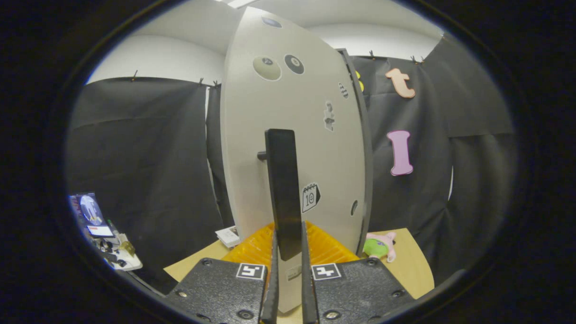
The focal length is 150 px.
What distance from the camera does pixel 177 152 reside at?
2.889ft

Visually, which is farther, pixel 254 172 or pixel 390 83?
pixel 390 83

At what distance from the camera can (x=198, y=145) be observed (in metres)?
1.04

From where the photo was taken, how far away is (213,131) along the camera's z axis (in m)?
1.11

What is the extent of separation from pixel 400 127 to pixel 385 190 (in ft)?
1.57

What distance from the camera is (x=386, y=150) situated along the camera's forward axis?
80.9 centimetres

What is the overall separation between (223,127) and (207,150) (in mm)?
1191

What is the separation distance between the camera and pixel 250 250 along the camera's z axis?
0.273ft

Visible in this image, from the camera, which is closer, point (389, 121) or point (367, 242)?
point (367, 242)

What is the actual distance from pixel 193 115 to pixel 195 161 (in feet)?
1.40

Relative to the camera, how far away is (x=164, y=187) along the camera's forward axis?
2.518ft

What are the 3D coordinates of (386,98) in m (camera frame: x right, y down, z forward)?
(0.652, -0.483, 0.765)

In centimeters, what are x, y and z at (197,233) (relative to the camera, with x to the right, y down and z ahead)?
(-71.7, 64.9, 91.7)

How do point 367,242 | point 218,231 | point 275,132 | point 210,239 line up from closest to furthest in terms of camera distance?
1. point 275,132
2. point 367,242
3. point 218,231
4. point 210,239

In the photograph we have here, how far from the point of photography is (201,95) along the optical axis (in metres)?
1.04

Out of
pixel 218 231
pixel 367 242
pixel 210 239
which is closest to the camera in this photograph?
pixel 367 242

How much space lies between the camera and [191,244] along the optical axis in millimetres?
838

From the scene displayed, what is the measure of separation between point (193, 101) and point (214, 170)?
2.256ft

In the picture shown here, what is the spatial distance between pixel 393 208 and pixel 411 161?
0.39 m

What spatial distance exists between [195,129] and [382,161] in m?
1.36

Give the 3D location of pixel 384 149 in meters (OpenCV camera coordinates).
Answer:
(0.605, -0.088, 0.813)

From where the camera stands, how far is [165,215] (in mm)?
736
